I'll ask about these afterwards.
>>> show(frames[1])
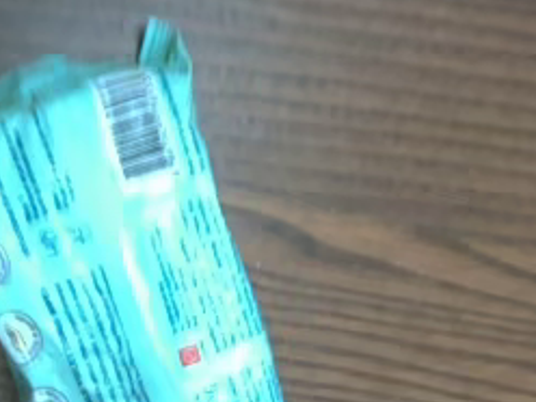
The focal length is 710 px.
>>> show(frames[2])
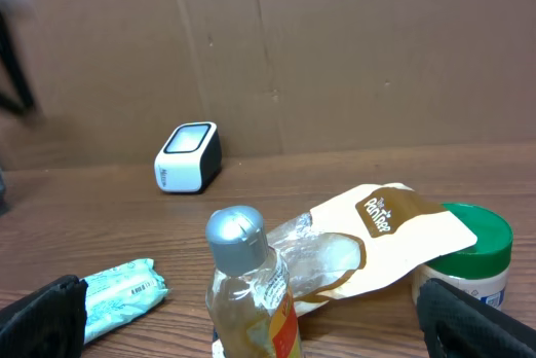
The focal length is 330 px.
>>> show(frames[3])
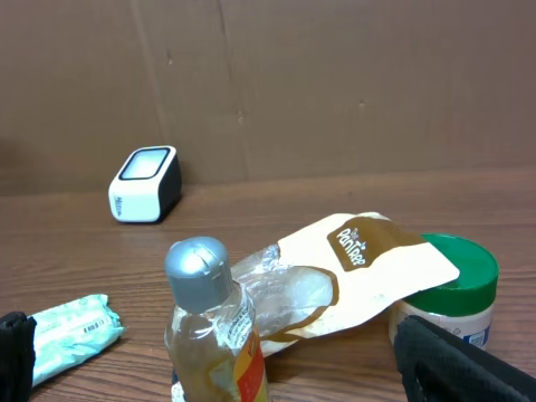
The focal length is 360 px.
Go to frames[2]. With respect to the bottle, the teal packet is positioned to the left in the frame.
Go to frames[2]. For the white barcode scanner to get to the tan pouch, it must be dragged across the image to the right.
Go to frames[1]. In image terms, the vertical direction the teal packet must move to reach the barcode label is up.
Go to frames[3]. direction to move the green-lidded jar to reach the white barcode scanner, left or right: left
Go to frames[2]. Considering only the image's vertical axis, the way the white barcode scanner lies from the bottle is up.
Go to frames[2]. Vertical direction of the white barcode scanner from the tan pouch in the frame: up
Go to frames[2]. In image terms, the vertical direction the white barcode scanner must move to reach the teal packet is down.
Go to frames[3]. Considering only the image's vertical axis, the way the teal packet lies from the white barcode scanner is down.
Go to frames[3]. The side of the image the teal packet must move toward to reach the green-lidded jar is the right.
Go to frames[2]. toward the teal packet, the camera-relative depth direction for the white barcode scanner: closer
